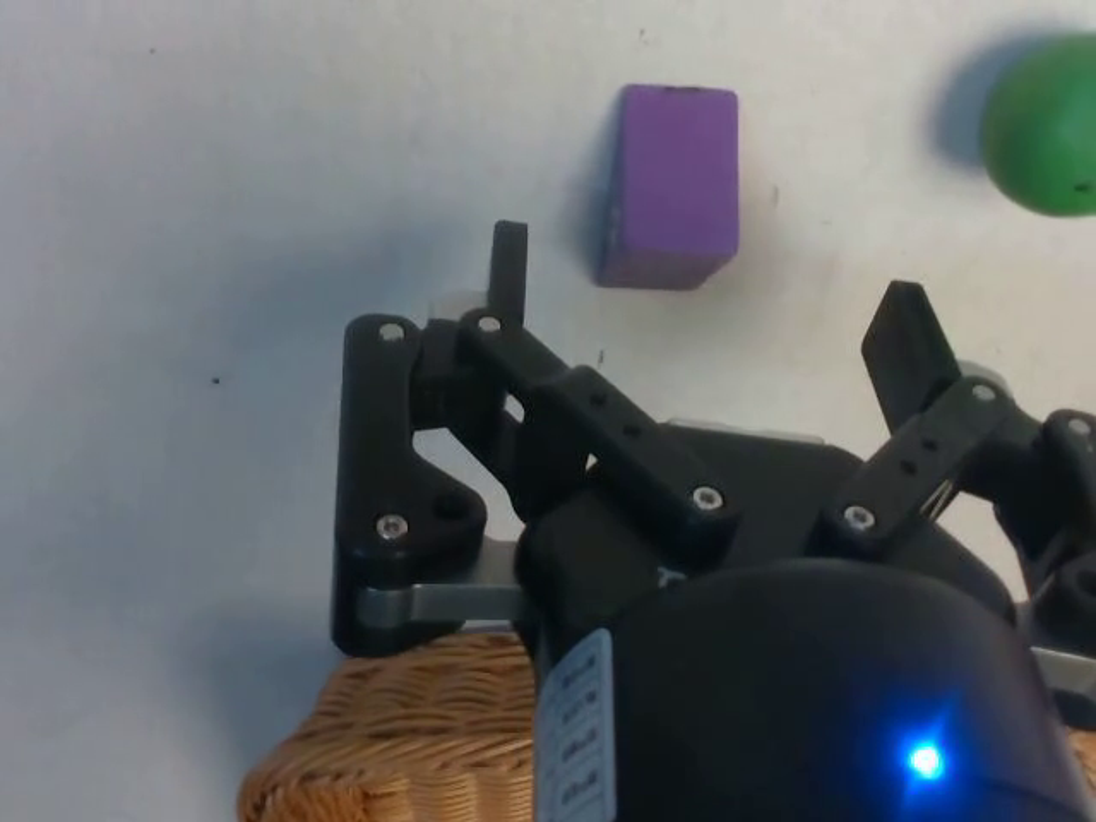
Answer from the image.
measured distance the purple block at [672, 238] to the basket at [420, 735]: 17.8 centimeters
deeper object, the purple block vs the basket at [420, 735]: The basket
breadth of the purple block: 2.9 centimeters
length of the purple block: 5.2 centimeters
